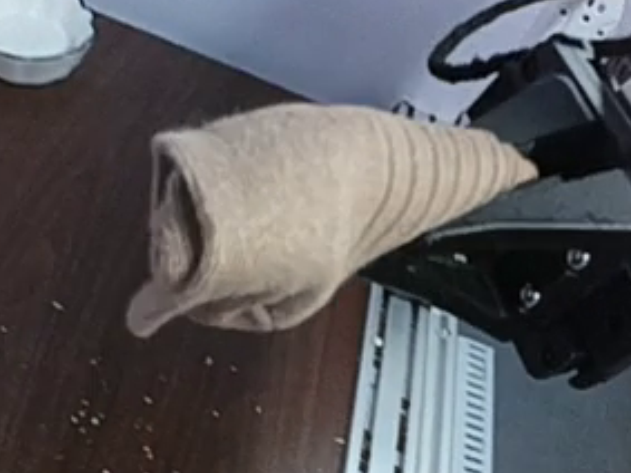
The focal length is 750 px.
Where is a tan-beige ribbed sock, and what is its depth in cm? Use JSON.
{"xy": [279, 199], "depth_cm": 13.8}
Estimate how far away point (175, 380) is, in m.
0.550
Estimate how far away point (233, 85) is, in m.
0.829
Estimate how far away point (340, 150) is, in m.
0.148
